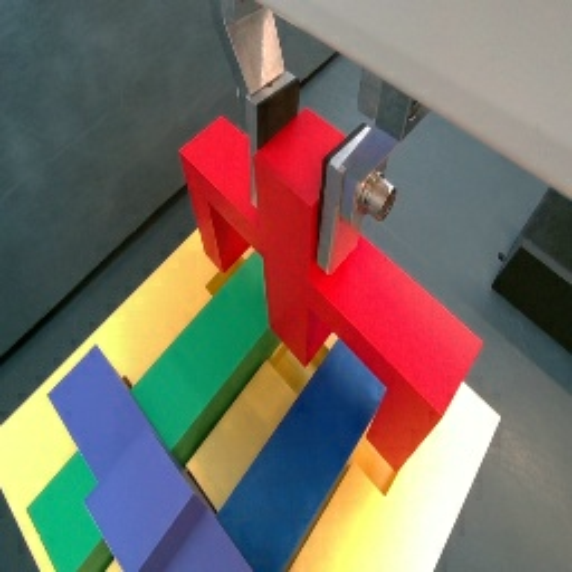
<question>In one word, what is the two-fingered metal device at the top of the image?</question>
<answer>Gripper</answer>
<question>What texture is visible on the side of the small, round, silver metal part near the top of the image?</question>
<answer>Its side has a ridged texture.</answer>
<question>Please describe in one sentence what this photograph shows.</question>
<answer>A robotic gripper holds a red block above a yellow base on which green, blue and purple blocks are arranged.</answer>
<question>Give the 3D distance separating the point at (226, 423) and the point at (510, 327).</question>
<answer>25.5 cm</answer>
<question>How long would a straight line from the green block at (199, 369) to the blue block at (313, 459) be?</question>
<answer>7.4 cm</answer>
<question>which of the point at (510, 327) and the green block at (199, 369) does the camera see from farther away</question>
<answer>the point at (510, 327)</answer>
